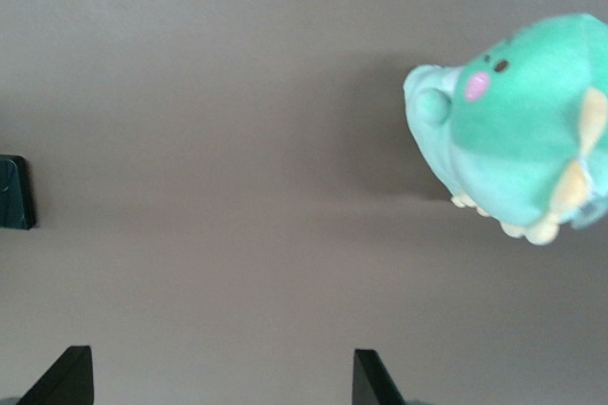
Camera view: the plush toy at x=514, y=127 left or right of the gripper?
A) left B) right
B) right
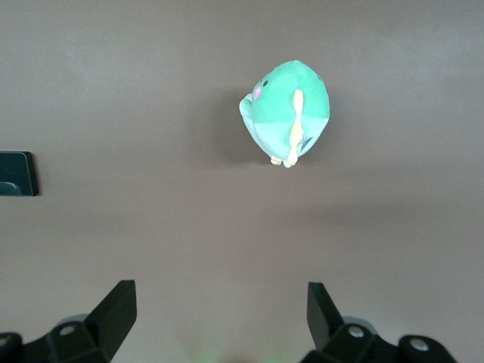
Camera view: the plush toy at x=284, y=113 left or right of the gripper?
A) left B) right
B) right
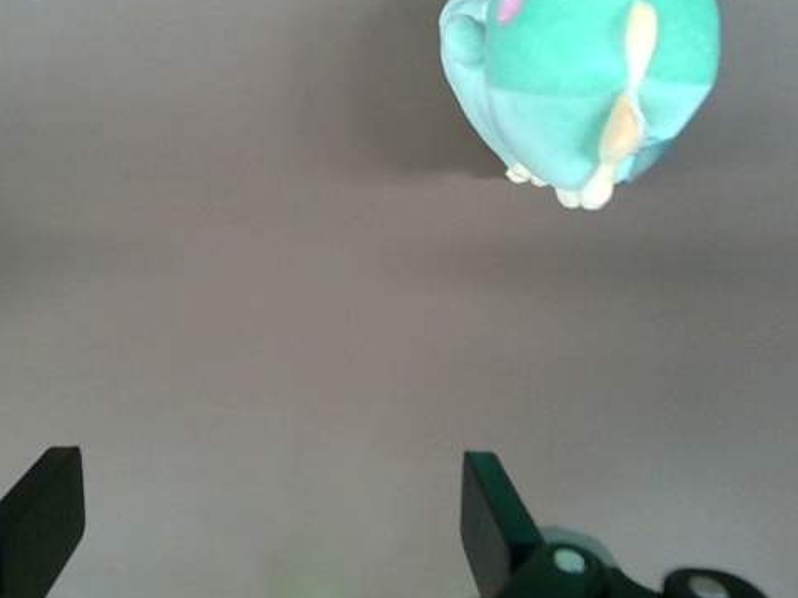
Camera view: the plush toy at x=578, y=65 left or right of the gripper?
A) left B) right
B) right
